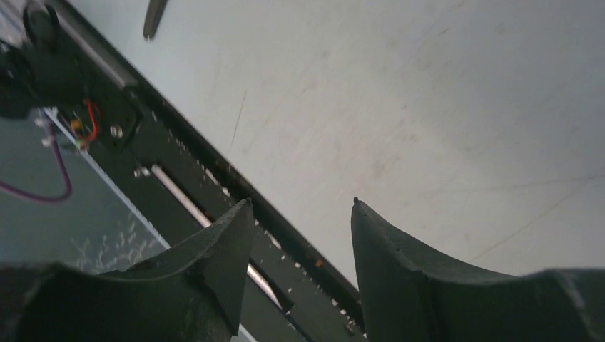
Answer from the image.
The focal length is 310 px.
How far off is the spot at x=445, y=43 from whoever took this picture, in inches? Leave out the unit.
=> 9
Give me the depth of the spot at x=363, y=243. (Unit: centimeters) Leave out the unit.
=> 12
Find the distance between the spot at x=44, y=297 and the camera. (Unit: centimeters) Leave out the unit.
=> 3
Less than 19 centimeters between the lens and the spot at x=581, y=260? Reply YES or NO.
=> NO
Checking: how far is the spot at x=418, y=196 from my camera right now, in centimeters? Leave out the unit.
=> 27
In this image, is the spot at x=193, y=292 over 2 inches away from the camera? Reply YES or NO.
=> YES
